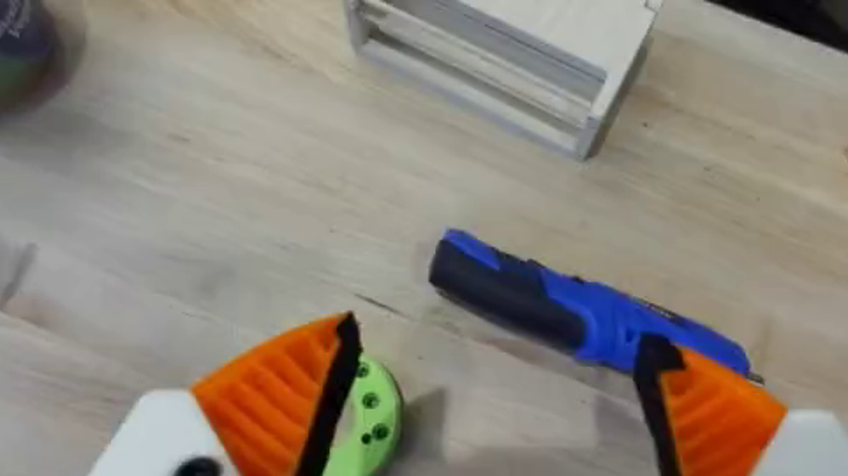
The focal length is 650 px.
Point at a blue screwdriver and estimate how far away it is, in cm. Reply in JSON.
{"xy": [593, 314], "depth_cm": 36.9}
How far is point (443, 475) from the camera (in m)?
0.386
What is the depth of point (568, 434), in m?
0.397
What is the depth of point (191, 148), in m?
0.429
